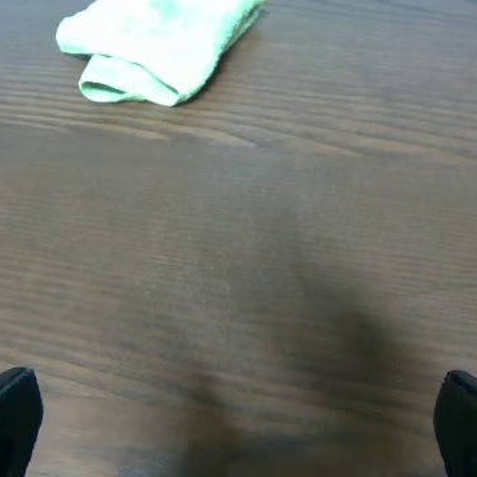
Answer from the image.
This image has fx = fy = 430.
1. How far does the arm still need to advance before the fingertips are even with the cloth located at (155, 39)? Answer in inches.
about 11.6 in
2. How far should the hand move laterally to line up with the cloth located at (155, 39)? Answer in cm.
6.0 cm to the left
